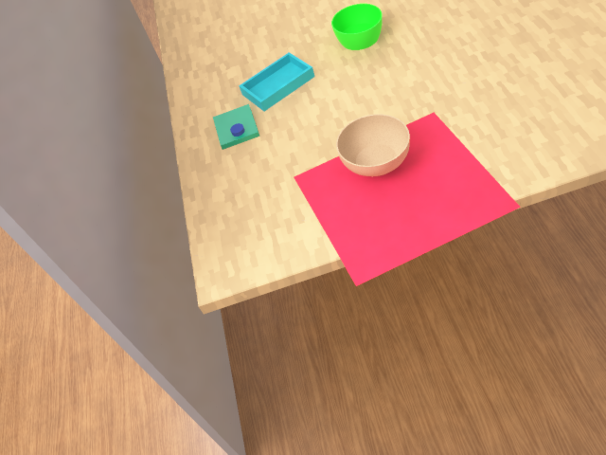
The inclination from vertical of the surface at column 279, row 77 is 90 degrees.
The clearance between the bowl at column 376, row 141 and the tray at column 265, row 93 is 23.0 cm.
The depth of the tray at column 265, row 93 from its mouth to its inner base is 2.0 cm.
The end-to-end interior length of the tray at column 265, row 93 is 12.9 cm.
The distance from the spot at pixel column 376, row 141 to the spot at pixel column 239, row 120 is 30.8 cm.
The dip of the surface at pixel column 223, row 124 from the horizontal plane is 0 degrees.
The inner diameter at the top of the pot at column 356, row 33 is 10.8 cm.
